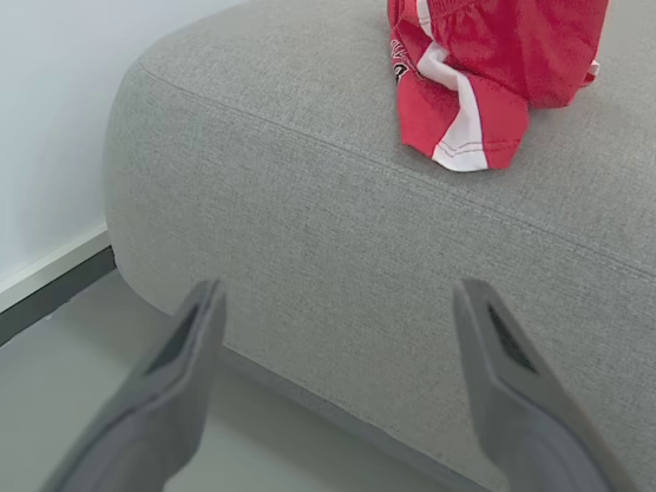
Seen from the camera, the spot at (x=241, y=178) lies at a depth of 42.3 cm.
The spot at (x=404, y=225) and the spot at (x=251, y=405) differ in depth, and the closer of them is the spot at (x=404, y=225).
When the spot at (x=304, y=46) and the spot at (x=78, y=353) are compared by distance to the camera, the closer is the spot at (x=304, y=46).
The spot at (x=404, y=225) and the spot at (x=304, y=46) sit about 17.7 cm from each other.
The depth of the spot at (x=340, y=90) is 42.1 cm.
